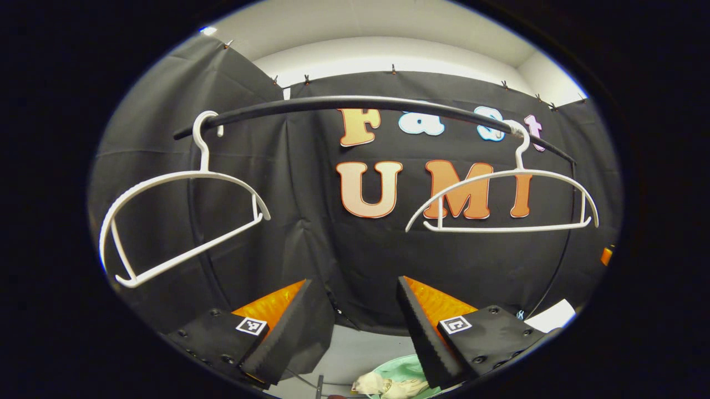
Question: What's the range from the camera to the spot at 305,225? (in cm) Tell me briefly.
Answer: From the lens, the spot at 305,225 is about 71.9 cm away.

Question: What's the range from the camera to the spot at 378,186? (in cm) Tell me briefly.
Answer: From the lens, the spot at 378,186 is about 65.7 cm away.

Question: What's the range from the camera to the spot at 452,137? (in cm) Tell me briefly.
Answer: From the lens, the spot at 452,137 is about 56.1 cm away.

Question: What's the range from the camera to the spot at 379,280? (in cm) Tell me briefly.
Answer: From the lens, the spot at 379,280 is about 77.7 cm away.

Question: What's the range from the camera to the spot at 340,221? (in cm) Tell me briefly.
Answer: From the lens, the spot at 340,221 is about 75.2 cm away.

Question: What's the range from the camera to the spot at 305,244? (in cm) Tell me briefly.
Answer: From the lens, the spot at 305,244 is about 70.6 cm away.

